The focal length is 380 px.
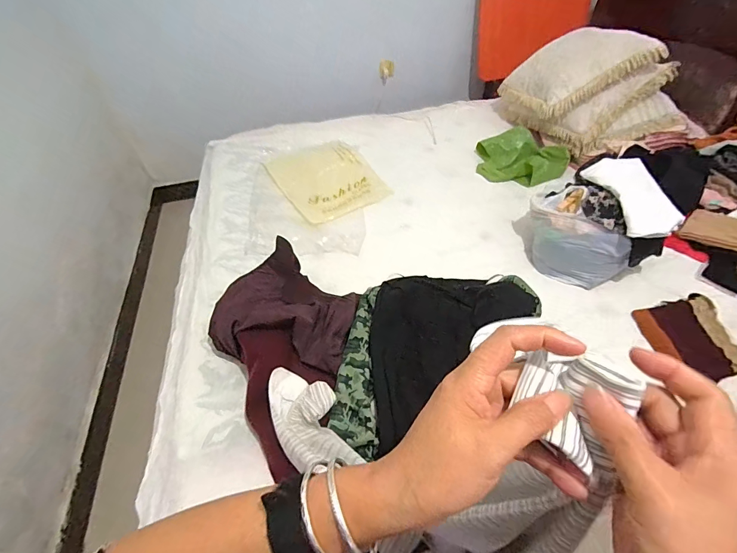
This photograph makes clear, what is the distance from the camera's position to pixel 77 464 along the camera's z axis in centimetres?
122.5

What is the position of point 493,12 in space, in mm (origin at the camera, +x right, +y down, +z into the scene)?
(681, -1443, 2094)

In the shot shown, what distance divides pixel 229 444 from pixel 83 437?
2.712ft

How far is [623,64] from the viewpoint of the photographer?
1.38m

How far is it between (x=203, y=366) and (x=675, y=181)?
4.990ft

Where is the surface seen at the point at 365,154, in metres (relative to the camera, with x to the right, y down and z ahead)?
(-0.014, -0.504, 1.588)

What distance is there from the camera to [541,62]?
1.56m

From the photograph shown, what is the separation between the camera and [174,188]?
233.7 cm

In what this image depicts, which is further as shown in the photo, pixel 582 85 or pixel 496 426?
pixel 582 85

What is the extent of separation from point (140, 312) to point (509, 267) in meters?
1.68

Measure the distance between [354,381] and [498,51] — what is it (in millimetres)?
2189

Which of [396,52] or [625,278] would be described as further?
[396,52]

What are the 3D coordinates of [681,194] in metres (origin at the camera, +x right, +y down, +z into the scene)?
(1.017, -0.267, 1.242)

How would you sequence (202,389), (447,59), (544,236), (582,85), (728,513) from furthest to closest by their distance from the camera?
(447,59) → (582,85) → (544,236) → (202,389) → (728,513)

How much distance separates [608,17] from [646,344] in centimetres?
197.1

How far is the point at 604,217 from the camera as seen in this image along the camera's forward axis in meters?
1.01

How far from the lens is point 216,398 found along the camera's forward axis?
2.859 feet

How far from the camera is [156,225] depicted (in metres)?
2.25

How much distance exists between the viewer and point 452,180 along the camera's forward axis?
1.48 meters

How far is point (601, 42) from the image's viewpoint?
4.456 feet

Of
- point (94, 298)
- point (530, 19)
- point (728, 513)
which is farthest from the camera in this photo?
point (530, 19)

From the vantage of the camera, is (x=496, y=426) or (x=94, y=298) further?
(x=94, y=298)

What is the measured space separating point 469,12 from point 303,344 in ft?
7.62
